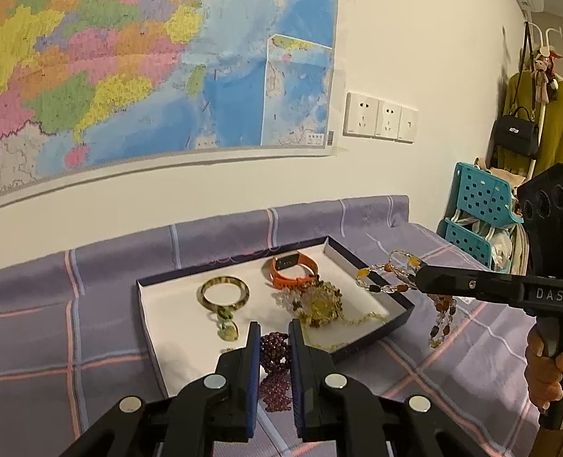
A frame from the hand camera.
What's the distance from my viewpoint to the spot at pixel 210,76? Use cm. About 33.6 centimeters.
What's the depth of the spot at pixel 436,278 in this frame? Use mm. About 158 millimeters.
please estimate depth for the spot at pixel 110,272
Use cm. About 34.3 centimeters.
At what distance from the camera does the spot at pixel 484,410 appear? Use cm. About 18.9 centimeters.
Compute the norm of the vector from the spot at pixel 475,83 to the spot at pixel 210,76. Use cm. About 93.2 centimeters.
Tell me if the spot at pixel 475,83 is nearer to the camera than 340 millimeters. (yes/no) No.
